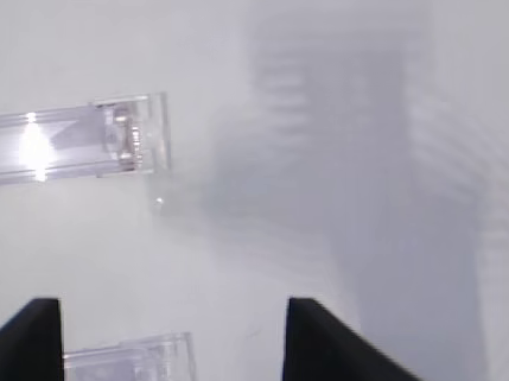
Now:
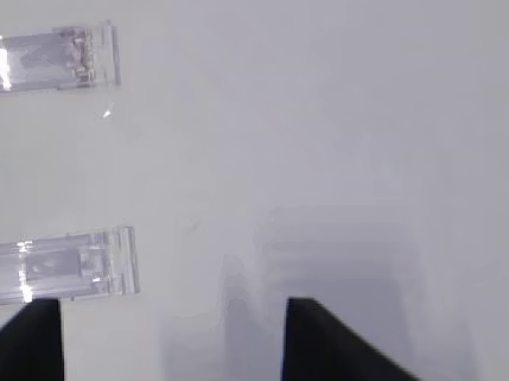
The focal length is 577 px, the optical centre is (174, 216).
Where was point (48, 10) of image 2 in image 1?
[79, 74]
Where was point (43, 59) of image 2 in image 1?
[78, 140]
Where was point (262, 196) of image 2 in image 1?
[334, 301]
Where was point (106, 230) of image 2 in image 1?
[161, 338]
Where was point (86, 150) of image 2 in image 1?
[135, 250]
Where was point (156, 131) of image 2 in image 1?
[215, 227]
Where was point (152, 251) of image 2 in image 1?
[211, 360]
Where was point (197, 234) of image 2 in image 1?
[260, 342]
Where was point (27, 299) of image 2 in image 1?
out of view
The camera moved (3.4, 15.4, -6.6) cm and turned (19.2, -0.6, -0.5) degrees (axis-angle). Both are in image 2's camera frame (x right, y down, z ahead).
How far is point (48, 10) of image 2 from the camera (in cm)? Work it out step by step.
Match in image 1: (79, 74)
Lens distortion: small
Corrected for the turn = (79, 74) rotated by (-19.2, 0.6, 0.5) degrees = (88, 270)
Shift in y = 270 - 10 = 260 px
Pixels from centre = 270 - 216 = 54 px
Depth = (focal length · move down - pixels from centre · move ahead) / shift = (577 · 15.4 - 54 · (-6.6)) / 260 = (8885.8 - (-356.4)) / 260 = 9242.2 / 260 = 35.5 cm
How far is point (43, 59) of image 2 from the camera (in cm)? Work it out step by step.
Match in image 1: (78, 140)
Lens distortion: small
Corrected for the turn = (78, 140) rotated by (-19.2, 0.6, 0.5) degrees = (83, 335)
Shift in y = 335 - 59 = 276 px
Pixels from centre = 335 - 216 = 119 px
Depth = (focal length · move down - pixels from centre · move ahead) / shift = (577 · 15.4 - 119 · (-6.6)) / 276 = (8885.8 - (-785.4)) / 276 = 9671.2 / 276 = 35.0 cm
